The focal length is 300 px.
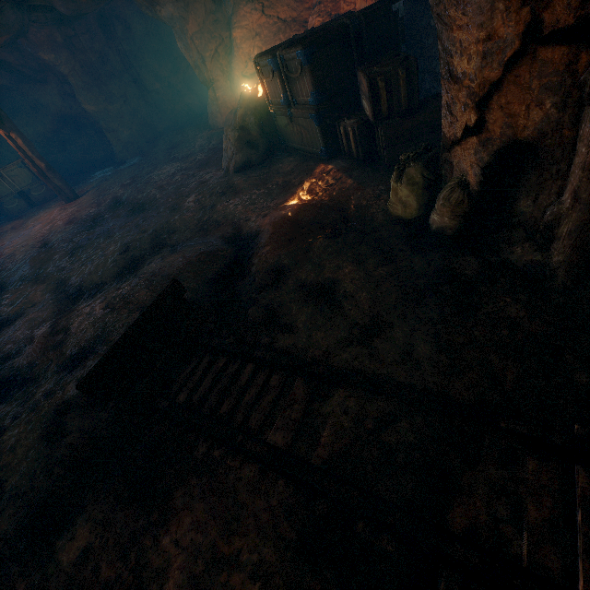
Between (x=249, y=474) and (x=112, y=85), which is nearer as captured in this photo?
(x=249, y=474)

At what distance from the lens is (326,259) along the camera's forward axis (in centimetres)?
341

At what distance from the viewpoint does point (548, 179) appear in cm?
211

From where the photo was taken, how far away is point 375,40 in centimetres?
504

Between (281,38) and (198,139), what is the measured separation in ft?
14.9

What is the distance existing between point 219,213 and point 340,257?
3341mm

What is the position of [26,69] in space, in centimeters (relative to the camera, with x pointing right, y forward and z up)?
(-1118, 1227, 938)

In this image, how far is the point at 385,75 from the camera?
156 inches

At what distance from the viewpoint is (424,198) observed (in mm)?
3209

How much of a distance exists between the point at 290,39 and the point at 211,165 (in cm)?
372

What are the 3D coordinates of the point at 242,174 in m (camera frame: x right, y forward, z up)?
(-1.16, 6.59, 2.69)

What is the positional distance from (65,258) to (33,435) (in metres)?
5.27

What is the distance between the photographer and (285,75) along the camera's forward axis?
538 centimetres

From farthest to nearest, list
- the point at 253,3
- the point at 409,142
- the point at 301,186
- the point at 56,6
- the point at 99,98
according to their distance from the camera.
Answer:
the point at 99,98 > the point at 56,6 > the point at 253,3 > the point at 301,186 > the point at 409,142

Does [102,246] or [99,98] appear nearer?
[102,246]

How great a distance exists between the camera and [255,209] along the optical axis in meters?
5.32

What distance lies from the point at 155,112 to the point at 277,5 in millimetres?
9005

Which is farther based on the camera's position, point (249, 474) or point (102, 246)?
point (102, 246)

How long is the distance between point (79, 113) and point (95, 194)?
6.78 m

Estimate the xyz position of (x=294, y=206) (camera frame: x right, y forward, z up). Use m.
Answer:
(-0.01, 4.75, 1.43)

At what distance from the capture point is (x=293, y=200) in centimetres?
502

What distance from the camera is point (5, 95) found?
1376cm

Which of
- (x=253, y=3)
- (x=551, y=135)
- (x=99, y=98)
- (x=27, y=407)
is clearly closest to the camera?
(x=551, y=135)
